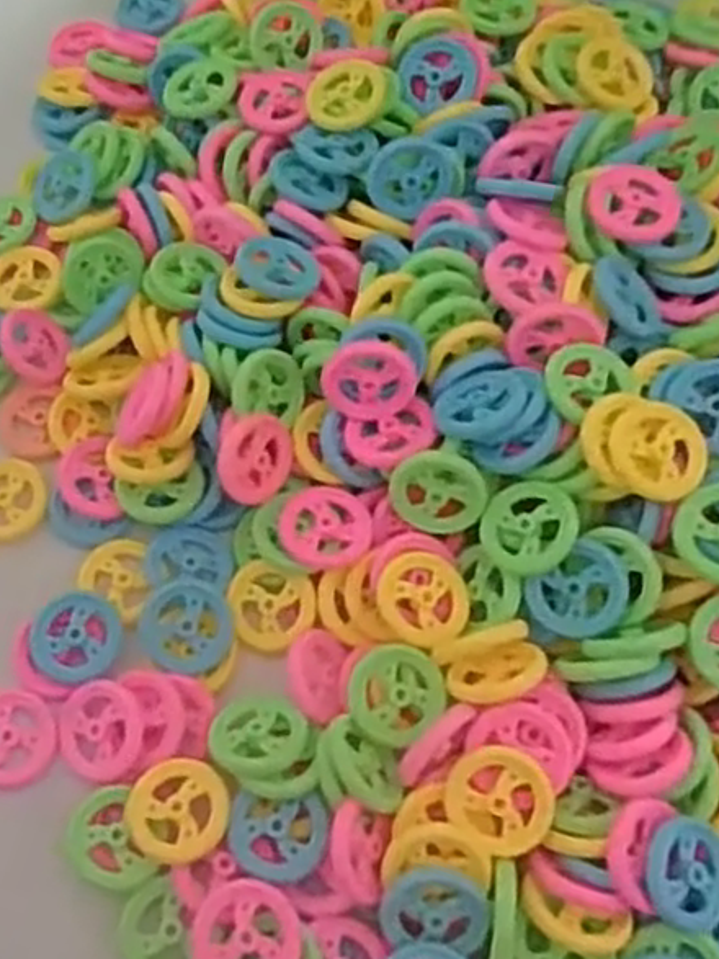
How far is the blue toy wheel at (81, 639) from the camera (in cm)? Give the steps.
Edge pixels: (75, 591), (75, 686)
Physical size ≈ 3.1 cm
Size in pixels = 686 - 591 = 95 px
Focal length ≈ 1100 px
Depth = focal length · physical size / size in pixels = 1100 · 3.1 / 95 = 35.9 cm
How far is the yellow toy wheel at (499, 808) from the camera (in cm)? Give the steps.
Edge pixels: (442, 801), (556, 801)
Physical size ≈ 3.2 cm
Size in pixels = 556 - 442 = 114 px
Depth = focal length · physical size / size in pixels = 1100 · 3.2 / 114 = 30.9 cm
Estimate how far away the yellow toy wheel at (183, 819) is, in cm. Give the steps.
Edge pixels: (176, 757), (176, 866)
Physical size ≈ 3.2 cm
Size in pixels = 866 - 757 = 109 px
Depth = focal length · physical size / size in pixels = 1100 · 3.2 / 109 = 32.3 cm
